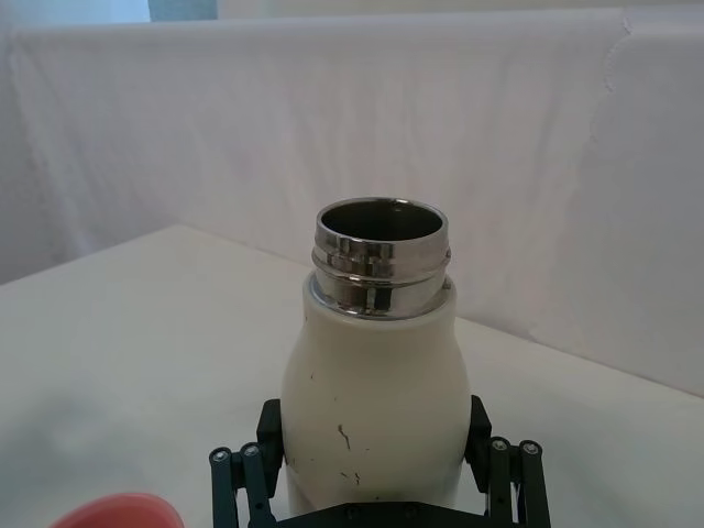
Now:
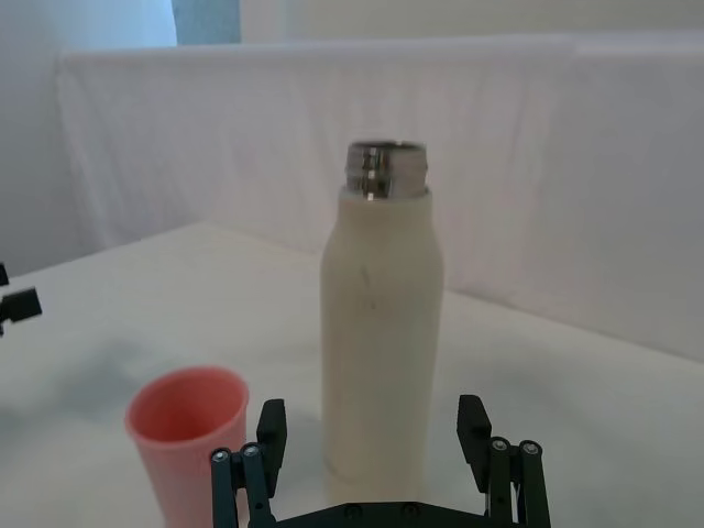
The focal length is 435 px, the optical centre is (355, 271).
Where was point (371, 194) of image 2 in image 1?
[355, 307]
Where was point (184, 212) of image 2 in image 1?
[159, 214]
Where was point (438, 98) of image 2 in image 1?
[448, 92]
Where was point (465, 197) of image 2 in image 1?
[480, 212]
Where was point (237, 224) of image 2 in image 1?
[216, 230]
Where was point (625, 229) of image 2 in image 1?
[681, 260]
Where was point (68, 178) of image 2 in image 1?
[33, 173]
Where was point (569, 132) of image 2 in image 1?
[614, 139]
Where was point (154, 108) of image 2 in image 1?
[119, 96]
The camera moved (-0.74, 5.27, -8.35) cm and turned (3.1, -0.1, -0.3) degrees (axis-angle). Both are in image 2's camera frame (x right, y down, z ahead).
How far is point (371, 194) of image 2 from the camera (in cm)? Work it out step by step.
Match in image 1: (355, 307)
Lens distortion: small
Without the rotation = (355, 307) rotated by (-3.1, 0.1, 0.3) degrees = (356, 331)
Disparity in y = 331 - 194 = 137 px
Pixels from centre = 331 - 271 = 60 px
Depth = (focal length * move down - pixels from centre * move ahead) / disparity = (435 * 5.27 - 60 * (-8.35)) / 137 = (2292.45 - (-501)) / 137 = 2793.45 / 137 = 20.4 cm
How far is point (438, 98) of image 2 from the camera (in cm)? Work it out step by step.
Match in image 1: (448, 92)
Lens distortion: small
Without the rotation = (448, 92) rotated by (-3.1, 0.1, 0.3) degrees = (448, 119)
Disparity in y = 119 - 98 = 21 px
Pixels from centre = 119 - 271 = -152 px
Depth = (focal length * move down - pixels from centre * move ahead) / disparity = (435 * 5.27 - (-152) * (-8.35)) / 21 = (2292.45 - 1269.2) / 21 = 1023.25 / 21 = 48.7 cm
